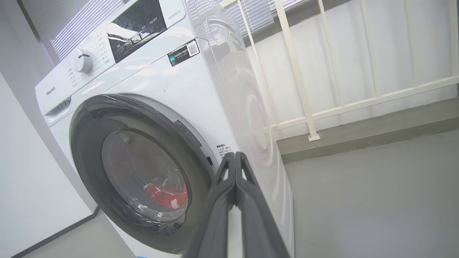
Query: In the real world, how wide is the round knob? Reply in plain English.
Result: Somewhere near 41 mm.
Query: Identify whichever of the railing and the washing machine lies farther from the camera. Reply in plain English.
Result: The railing, I'd say.
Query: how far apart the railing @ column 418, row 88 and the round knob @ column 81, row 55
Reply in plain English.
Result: roughly 1523 mm
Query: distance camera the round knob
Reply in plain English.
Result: Depth: 356 mm.
